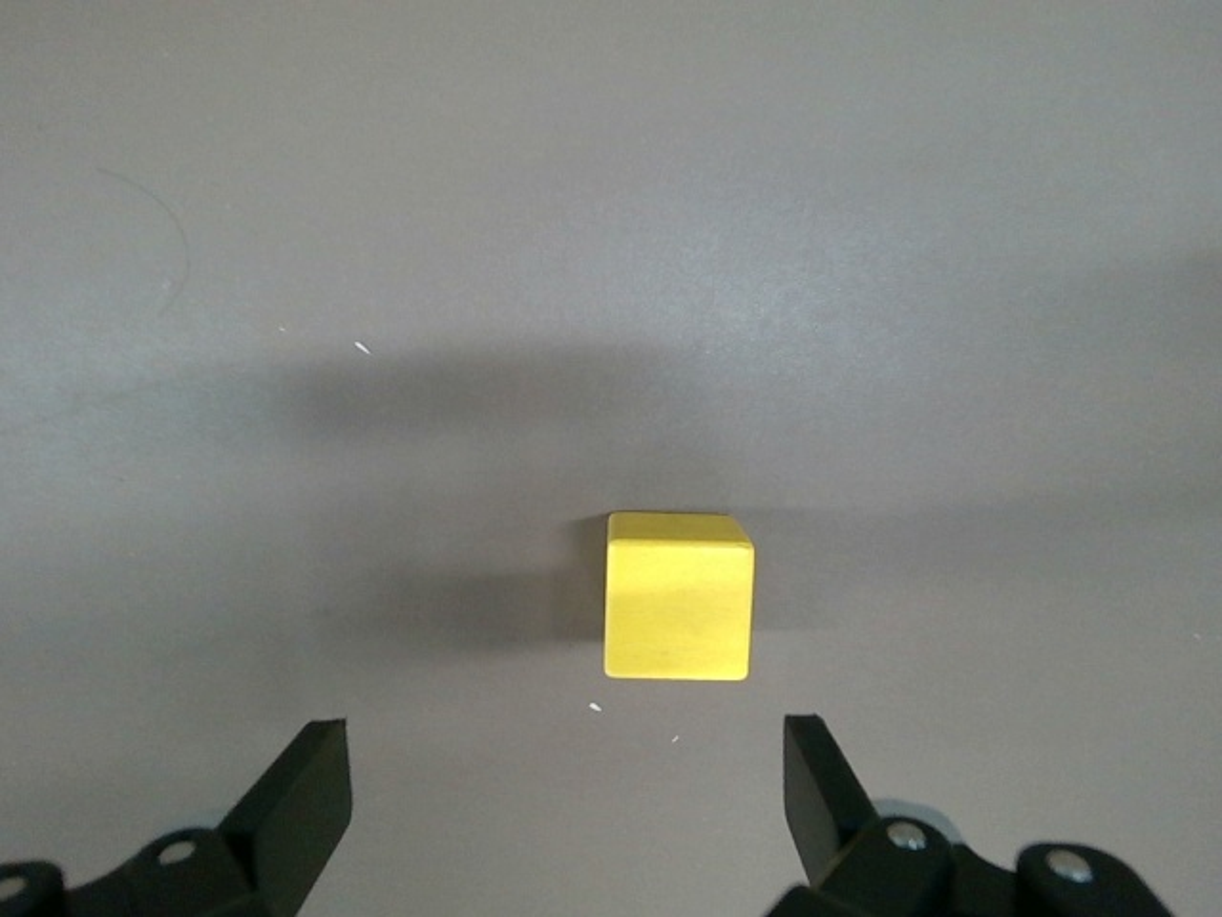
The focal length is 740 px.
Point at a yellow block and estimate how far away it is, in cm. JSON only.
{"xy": [680, 568], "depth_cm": 25.0}
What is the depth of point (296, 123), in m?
0.276
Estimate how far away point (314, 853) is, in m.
0.131
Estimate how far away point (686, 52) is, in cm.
27.2
